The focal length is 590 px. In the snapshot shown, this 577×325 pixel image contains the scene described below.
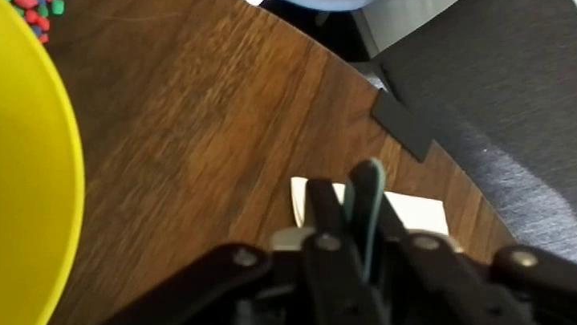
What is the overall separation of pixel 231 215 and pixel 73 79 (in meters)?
0.101

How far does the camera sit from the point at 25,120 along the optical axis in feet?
0.637

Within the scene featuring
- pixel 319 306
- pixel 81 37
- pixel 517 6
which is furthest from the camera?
pixel 517 6

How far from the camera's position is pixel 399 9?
1860mm

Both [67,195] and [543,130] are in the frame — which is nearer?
[67,195]

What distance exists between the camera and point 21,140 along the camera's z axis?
19.6 cm

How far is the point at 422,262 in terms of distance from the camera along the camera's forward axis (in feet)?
0.409

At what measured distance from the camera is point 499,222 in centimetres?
42.2

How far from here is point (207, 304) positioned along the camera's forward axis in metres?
0.105

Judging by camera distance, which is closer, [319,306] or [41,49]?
[319,306]

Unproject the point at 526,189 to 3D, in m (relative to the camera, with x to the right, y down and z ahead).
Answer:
(0.509, 0.059, 1.330)

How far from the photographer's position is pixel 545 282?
119 millimetres

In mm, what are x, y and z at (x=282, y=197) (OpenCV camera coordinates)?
(-4, 19, 317)

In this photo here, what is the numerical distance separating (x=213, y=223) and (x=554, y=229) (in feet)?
3.917

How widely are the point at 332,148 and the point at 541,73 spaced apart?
1074mm

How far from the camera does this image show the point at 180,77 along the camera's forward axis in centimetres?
30.2

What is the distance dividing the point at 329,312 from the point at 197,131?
0.691 feet

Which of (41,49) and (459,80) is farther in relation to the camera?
(459,80)

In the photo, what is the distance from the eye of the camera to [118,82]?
279 millimetres

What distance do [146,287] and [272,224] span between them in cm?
7.8

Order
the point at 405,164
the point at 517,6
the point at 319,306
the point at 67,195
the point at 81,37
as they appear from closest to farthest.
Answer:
1. the point at 319,306
2. the point at 67,195
3. the point at 81,37
4. the point at 405,164
5. the point at 517,6

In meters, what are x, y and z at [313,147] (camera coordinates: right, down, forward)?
(0.014, -0.009, 0.342)

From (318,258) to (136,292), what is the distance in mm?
152
